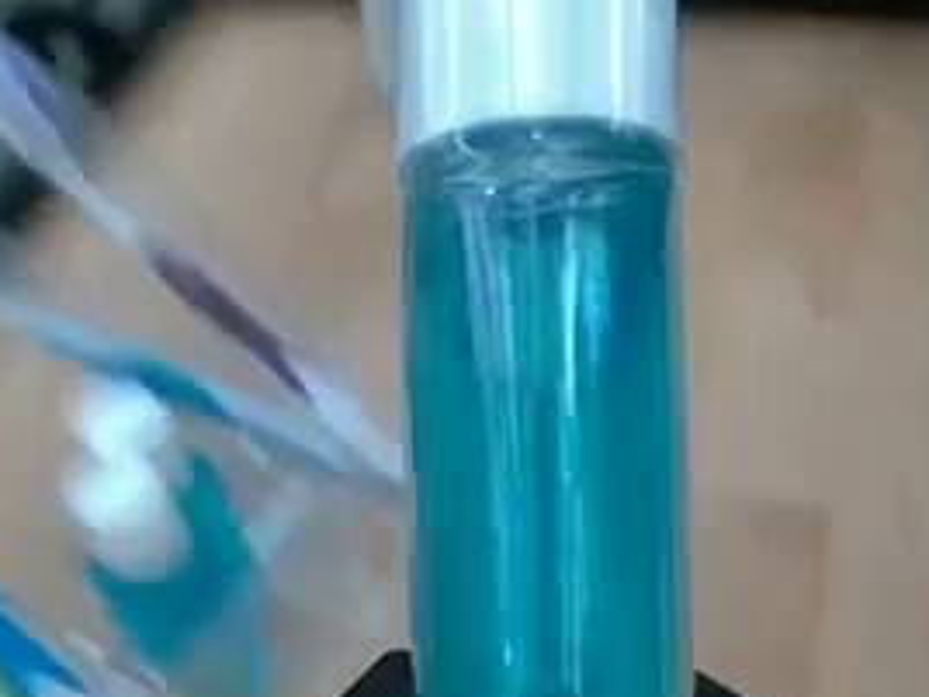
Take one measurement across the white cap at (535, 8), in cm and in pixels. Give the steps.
Actual size ≈ 2.0 cm
Endpoints: (400, 11), (674, 5)
Size in pixels = sqrt((674 - 400)^2 + (11 - 5)^2) = 274 px
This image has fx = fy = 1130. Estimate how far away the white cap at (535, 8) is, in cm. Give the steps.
Depth = focal length * actual size / size in pixels = 1130 * 2.0 / 274 = 8.2 cm
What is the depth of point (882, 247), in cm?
42.4
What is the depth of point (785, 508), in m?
0.36
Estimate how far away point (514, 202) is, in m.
0.08
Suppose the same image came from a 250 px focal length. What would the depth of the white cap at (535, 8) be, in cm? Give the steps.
Depth = focal length * actual size / size in pixels = 250 * 2.0 / 274 = 1.8 cm
